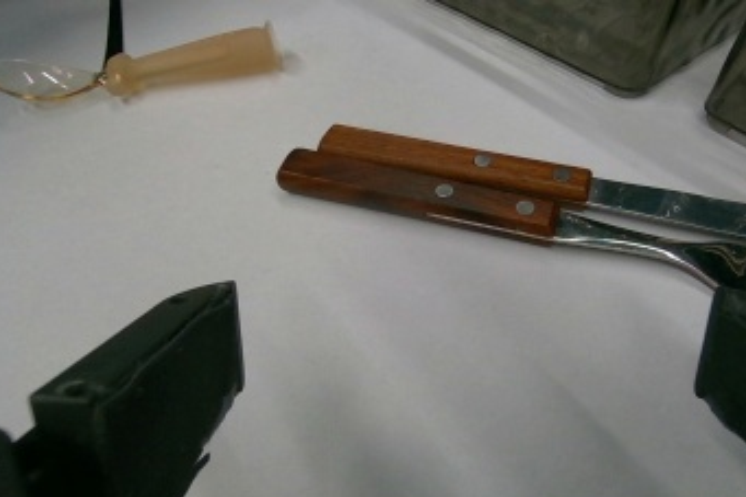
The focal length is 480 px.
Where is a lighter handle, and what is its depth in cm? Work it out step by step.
Location: (237, 53)
Opposite edges: (106, 77), (276, 46)
Size in the image = √((276 − 106)² + (77 − 46)²) = 173 px
Physical size ≈ 7.8 cm
Distance from the camera = focal length × physical size / size in the image = 480 × 7.8 / 173 = 21.6 cm
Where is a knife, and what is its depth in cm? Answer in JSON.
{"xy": [554, 180], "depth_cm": 15.4}
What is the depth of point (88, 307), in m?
0.15
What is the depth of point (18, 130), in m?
0.21
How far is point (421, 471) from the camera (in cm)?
11.3
